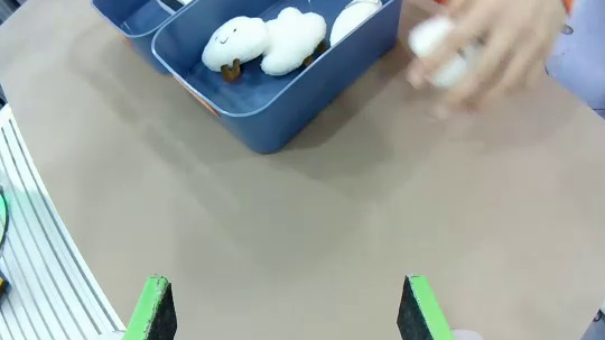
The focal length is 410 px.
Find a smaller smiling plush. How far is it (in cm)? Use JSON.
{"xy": [240, 39], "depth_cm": 46.7}
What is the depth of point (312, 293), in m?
0.40
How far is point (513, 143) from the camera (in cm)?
41.4
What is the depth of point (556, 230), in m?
0.36
